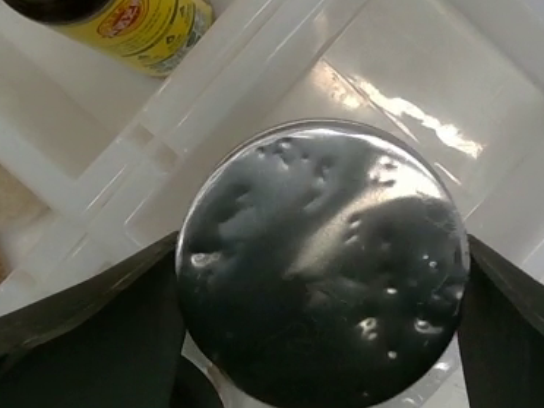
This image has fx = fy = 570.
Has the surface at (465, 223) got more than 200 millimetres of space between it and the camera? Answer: Yes.
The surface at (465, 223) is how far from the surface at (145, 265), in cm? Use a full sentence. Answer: Between the surface at (145, 265) and the surface at (465, 223), the distance is 17.3 centimetres.
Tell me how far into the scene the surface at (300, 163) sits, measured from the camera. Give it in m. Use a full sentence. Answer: From where the picture was taken, the surface at (300, 163) is about 0.107 metres away.
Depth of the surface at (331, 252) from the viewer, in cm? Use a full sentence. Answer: The surface at (331, 252) sits 10.8 centimetres from the camera.
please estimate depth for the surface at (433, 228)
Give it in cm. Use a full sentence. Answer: The surface at (433, 228) has a depth from the camera of 10.6 centimetres.
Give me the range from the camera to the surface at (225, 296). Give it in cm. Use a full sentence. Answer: Along the camera's viewing axis, the surface at (225, 296) is 11.1 centimetres out.
